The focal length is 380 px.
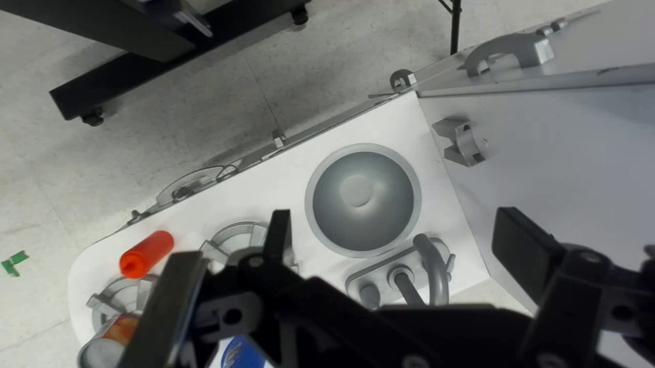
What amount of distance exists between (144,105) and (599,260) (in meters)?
1.01

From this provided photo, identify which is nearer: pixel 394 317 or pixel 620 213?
pixel 394 317

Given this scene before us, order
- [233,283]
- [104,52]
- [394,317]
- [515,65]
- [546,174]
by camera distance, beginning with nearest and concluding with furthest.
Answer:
[394,317] < [233,283] < [546,174] < [515,65] < [104,52]

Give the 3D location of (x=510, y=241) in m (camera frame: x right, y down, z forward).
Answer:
(0.072, 0.022, 0.148)

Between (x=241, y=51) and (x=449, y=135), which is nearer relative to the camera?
(x=449, y=135)

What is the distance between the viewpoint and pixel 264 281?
104 millimetres

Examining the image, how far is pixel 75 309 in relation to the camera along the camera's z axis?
0.54 meters

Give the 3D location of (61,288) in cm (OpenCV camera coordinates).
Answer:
(-72.8, 28.0, 102.4)

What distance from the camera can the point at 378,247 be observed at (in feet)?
1.78

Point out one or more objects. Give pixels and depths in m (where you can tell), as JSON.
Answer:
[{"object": "round grey basin", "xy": [358, 230], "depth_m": 0.555}, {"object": "faucet", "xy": [435, 271]}]

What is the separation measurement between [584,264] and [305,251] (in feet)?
1.50

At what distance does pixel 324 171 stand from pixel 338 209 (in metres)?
0.06

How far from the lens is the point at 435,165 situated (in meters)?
0.52

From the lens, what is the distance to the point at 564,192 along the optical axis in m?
0.26

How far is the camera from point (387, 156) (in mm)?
516

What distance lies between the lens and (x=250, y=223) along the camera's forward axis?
0.53 meters

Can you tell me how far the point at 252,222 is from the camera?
0.53m

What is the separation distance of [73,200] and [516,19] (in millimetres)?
1196
